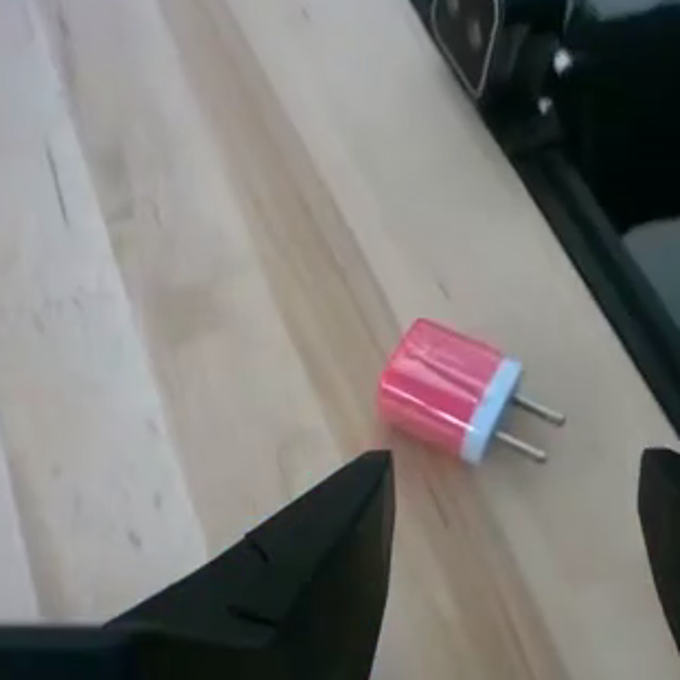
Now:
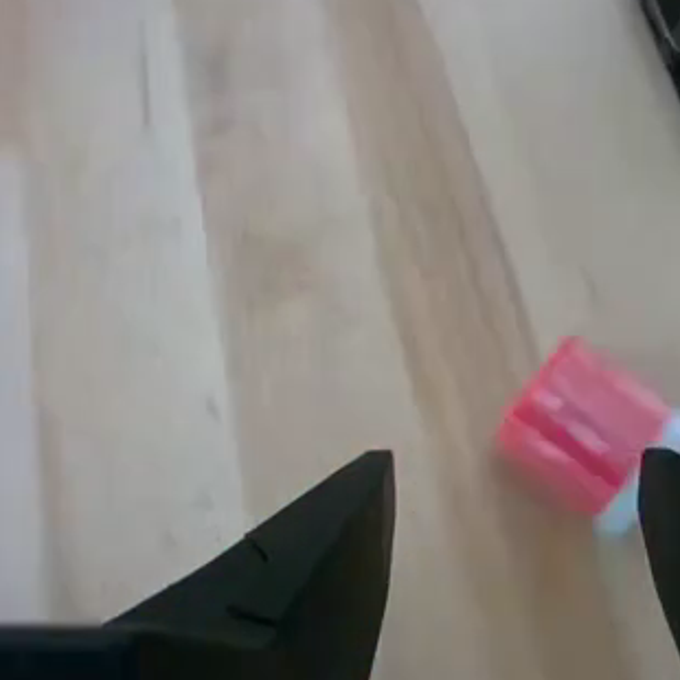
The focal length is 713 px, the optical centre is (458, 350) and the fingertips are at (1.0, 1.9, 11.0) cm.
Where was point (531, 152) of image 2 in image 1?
[380, 191]
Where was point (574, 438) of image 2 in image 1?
[433, 389]
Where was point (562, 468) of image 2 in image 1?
[426, 411]
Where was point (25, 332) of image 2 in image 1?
out of view
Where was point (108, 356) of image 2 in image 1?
[59, 402]
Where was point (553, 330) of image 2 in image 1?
[410, 316]
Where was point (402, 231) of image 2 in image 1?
[285, 266]
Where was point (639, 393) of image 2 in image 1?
[477, 347]
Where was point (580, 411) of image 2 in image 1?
[435, 369]
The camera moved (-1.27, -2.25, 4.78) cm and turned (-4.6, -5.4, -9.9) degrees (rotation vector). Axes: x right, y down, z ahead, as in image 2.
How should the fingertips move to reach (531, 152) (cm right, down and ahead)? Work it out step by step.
Same point in image 1: (380, 191)
Lens distortion: small
With the camera's turn undone = (380, 191) rotated by (4.6, 5.4, 9.9) degrees = (480, 125)
Shift in x = 480 - 531 = -51 px
Pixels from centre = 480 - 458 = 22 px
Depth = (focal length * move right - pixels from centre * move ahead) / shift = (713 * (-1.27) - 22 * 4.78) / (-51) = (-905.51 - 105.16) / (-51) = -1010.67 / (-51) = 19.8 cm
Right of the camera = (x - centre x) * depth / focal length = (531 - 458) * 19.8 / 713 = 2.0 cm
Down from the camera = (y - centre y) * depth / focal length = (152 - 350) * 19.8 / 713 = -5.5 cm
From the fingertips = (right, down, depth) - fingertips = (2.0, -5.5, 19.8) - (1.0, 1.9, 11.0) = (1.0, -7.4, 8.8) cm
If I closed now, would that point be between the fingertips? no
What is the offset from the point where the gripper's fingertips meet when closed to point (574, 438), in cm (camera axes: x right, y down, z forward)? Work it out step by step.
Same point in image 1: (433, 389)
Lens distortion: small
With the camera's turn undone = (433, 389) rotated by (4.6, 5.4, 9.9) degrees = (499, 333)
Shift in y = 333 - 438 = -105 px
Pixels from centre = 333 - 350 = -17 px
Depth = (focal length * move down - pixels from centre * move ahead) / shift = (713 * (-2.25) - (-17) * 4.78) / (-105) = (-1604.25 - (-81.26)) / (-105) = -1522.99 / (-105) = 14.5 cm
Right of the camera = (x - centre x) * depth / focal length = (574 - 458) * 14.5 / 713 = 2.4 cm
Down from the camera = (y - centre y) * depth / focal length = (438 - 350) * 14.5 / 713 = 1.8 cm
From the fingertips = (right, down, depth) - fingertips = (2.4, 1.8, 14.5) - (1.0, 1.9, 11.0) = (1.4, -0.1, 3.5) cm
If I closed now, would that point be between the fingertips? no
